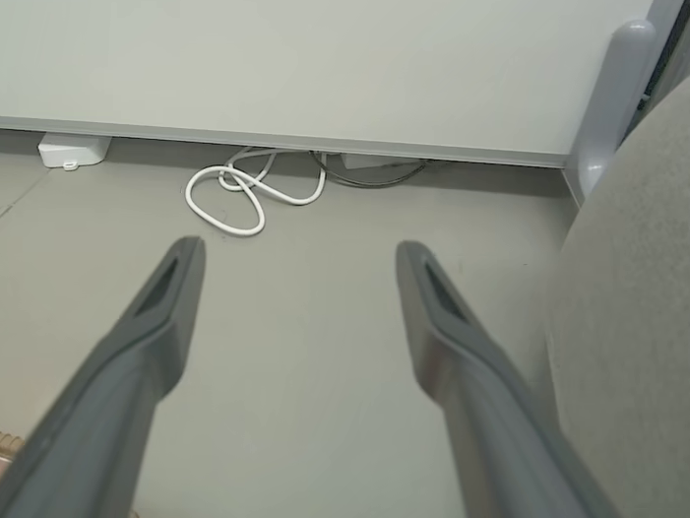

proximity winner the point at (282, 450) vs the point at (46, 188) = The point at (282, 450)
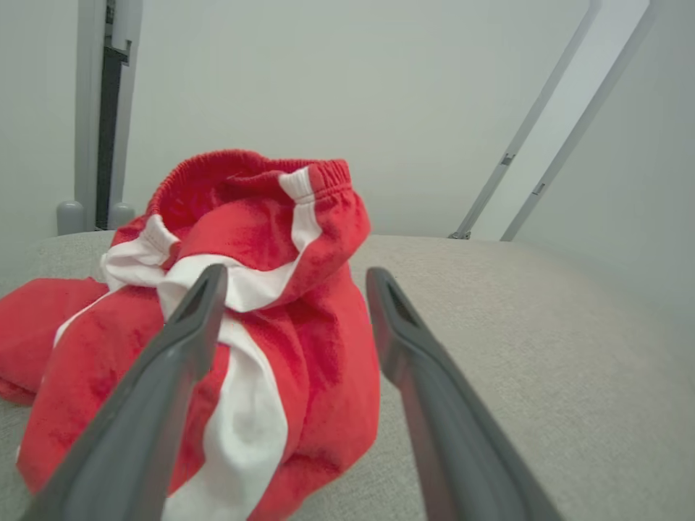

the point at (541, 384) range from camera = 33 centimetres
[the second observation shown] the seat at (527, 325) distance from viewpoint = 41 centimetres
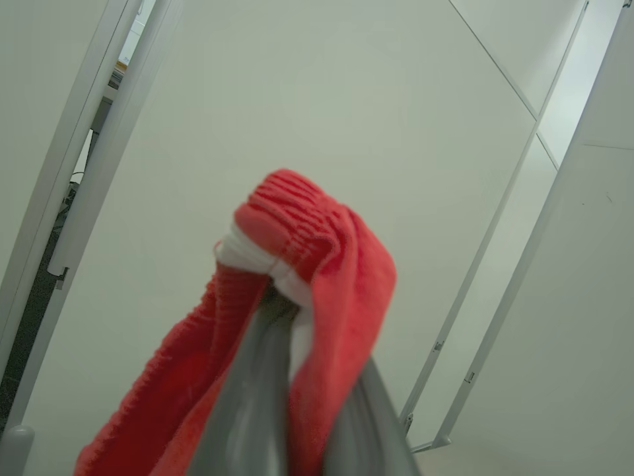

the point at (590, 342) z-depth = 76 centimetres
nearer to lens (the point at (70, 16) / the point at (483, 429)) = The point at (70, 16)
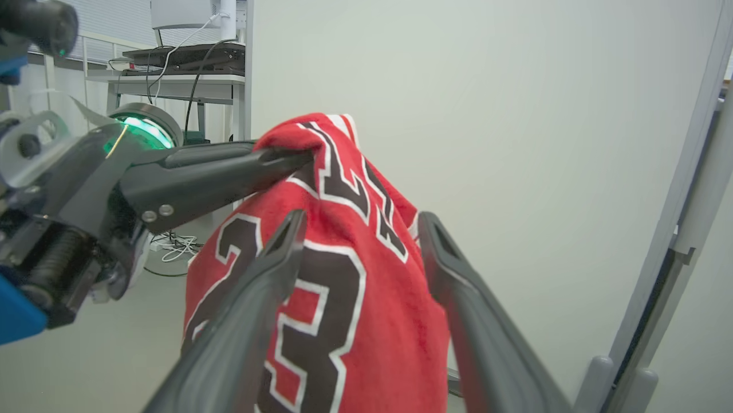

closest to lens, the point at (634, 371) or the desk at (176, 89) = The point at (634, 371)
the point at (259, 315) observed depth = 6 centimetres
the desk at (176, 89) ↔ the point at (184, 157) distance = 123 centimetres
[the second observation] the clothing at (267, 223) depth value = 17 centimetres
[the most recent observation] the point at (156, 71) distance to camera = 109 centimetres
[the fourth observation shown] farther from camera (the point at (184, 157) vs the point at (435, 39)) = The point at (435, 39)
